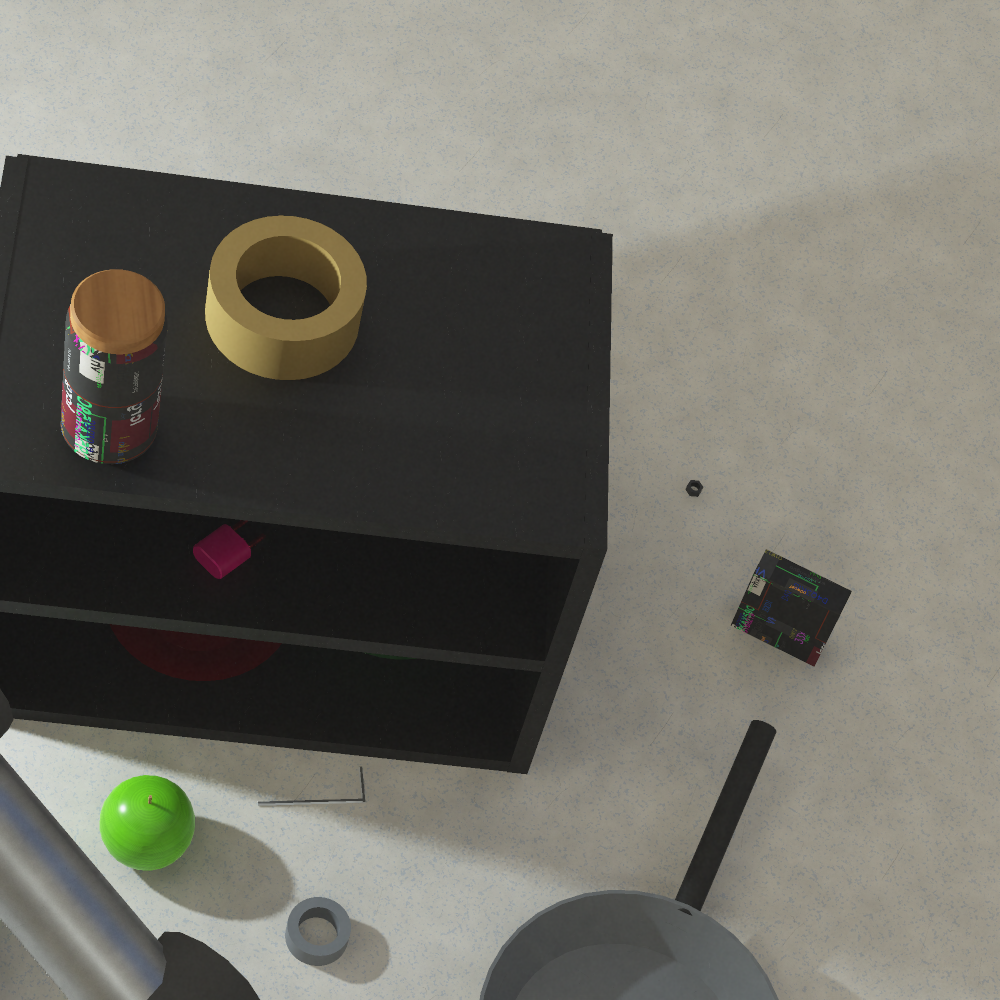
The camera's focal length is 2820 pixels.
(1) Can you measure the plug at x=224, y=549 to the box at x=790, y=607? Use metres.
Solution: 0.50
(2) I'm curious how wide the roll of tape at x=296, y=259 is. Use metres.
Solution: 0.11
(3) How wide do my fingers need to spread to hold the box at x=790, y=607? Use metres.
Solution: 0.08
